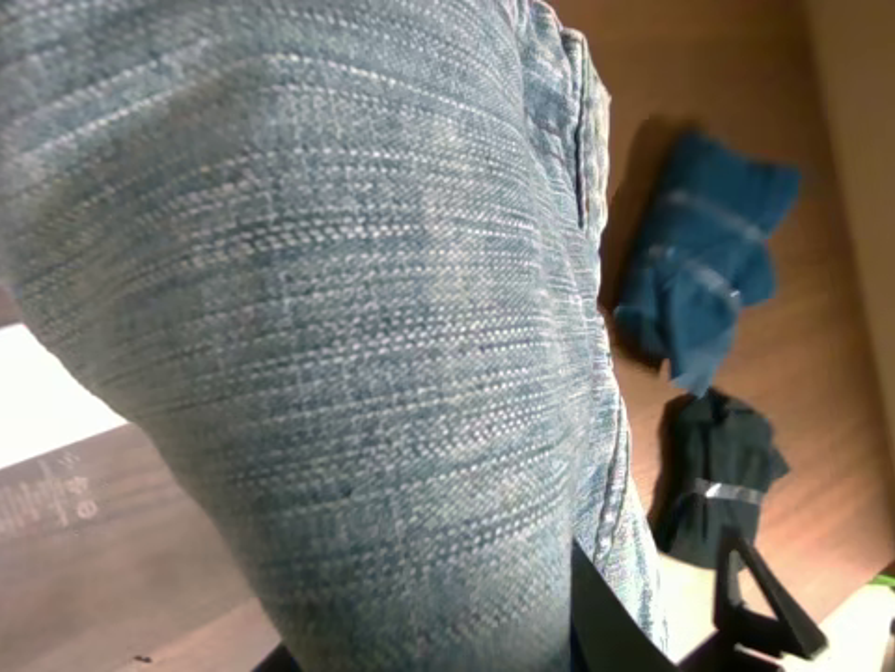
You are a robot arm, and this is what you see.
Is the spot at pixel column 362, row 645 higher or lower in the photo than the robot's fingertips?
lower
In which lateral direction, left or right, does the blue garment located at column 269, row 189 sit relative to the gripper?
left
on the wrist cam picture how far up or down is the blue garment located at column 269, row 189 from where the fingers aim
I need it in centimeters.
5.8 cm up
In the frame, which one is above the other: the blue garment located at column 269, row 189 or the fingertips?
the blue garment located at column 269, row 189
